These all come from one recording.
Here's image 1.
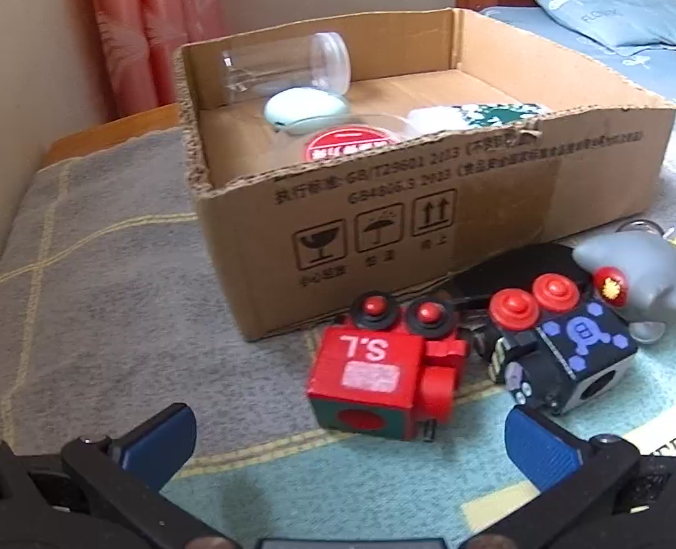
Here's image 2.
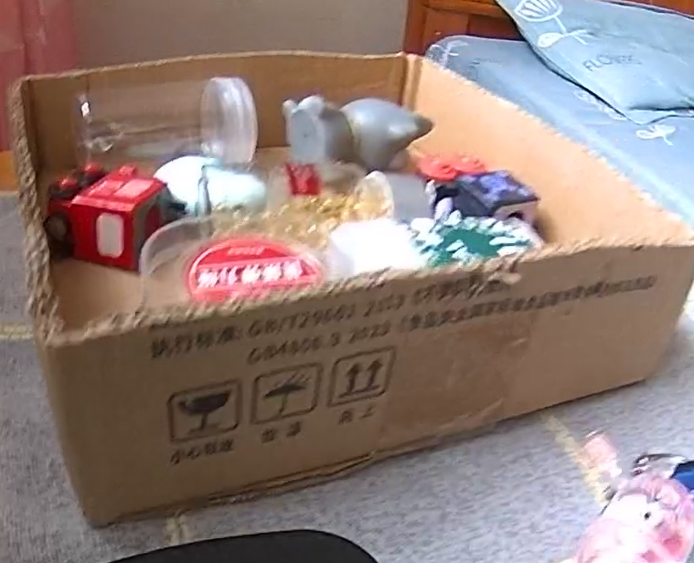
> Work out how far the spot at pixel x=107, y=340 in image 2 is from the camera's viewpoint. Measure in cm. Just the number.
15.3
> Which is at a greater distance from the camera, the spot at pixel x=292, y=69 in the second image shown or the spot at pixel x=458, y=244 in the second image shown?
spot at pixel x=292, y=69 in the second image shown
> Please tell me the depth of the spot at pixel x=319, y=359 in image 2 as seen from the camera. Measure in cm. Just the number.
18.9
